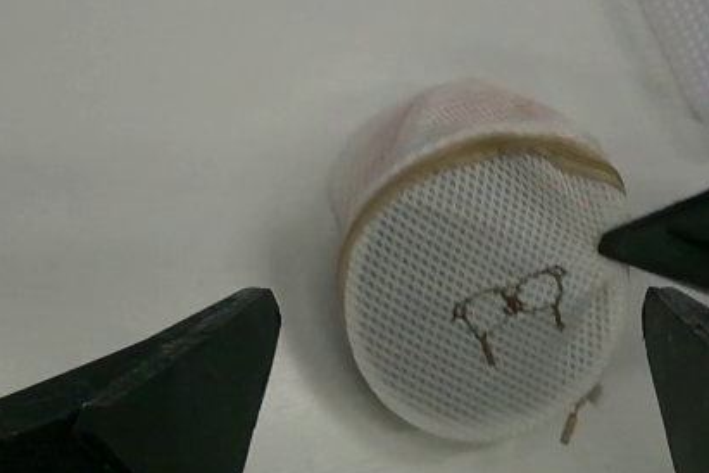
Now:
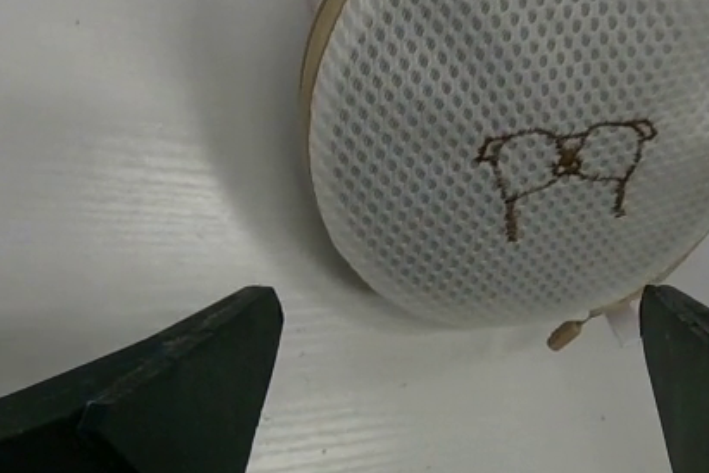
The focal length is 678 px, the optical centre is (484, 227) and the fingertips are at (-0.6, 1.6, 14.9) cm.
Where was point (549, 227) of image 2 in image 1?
[514, 349]
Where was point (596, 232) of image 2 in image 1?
[549, 344]
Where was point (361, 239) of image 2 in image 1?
[391, 386]
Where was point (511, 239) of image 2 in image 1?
[491, 363]
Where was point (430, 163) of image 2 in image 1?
[423, 329]
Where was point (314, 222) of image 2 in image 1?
[358, 382]
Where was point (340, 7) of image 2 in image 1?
[357, 237]
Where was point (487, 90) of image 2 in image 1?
[456, 272]
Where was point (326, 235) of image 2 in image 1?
[366, 385]
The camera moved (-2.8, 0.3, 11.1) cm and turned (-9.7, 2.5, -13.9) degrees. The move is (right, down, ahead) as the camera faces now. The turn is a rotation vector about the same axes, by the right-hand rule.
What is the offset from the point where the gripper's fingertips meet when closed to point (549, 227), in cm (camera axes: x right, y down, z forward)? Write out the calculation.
Same point in image 1: (514, 349)
Lens distortion: small
With the camera's turn undone = (514, 349) rotated by (9.7, -2.5, 13.9) degrees = (468, 234)
Disparity in x = 468 - 549 = -81 px
Pixels from centre = 468 - 484 = -16 px
Depth = (focal length * move right - pixels from centre * move ahead) / disparity = (678 * (-2.8) - (-16) * 11.1) / (-81) = (-1898.4 - (-177.6)) / (-81) = -1720.8 / (-81) = 21.2 cm
Right of the camera = (x - centre x) * depth / focal length = (549 - 484) * 21.2 / 678 = 2.0 cm
Down from the camera = (y - centre y) * depth / focal length = (227 - 227) * 21.2 / 678 = 0.0 cm
From the fingertips = (right, down, depth) - fingertips = (2.0, 0.0, 21.2) - (-0.6, 1.6, 14.9) = (2.6, -1.6, 6.3) cm
If I closed now, would that point be between the fingertips? no
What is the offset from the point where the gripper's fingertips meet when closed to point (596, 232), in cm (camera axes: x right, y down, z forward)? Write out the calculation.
Same point in image 1: (549, 344)
Lens distortion: small
With the camera's turn undone = (549, 344) rotated by (9.7, -2.5, 13.9) degrees = (503, 237)
Disparity in x = 503 - 596 = -93 px
Pixels from centre = 503 - 484 = 19 px
Depth = (focal length * move right - pixels from centre * move ahead) / disparity = (678 * (-2.8) - 19 * 11.1) / (-93) = (-1898.4 - 210.9) / (-93) = -2109.3 / (-93) = 22.7 cm
Right of the camera = (x - centre x) * depth / focal length = (596 - 484) * 22.7 / 678 = 3.7 cm
Down from the camera = (y - centre y) * depth / focal length = (232 - 227) * 22.7 / 678 = 0.2 cm
From the fingertips = (right, down, depth) - fingertips = (3.7, 0.2, 22.7) - (-0.6, 1.6, 14.9) = (4.3, -1.4, 7.8) cm
If I closed now, would that point be between the fingertips? no
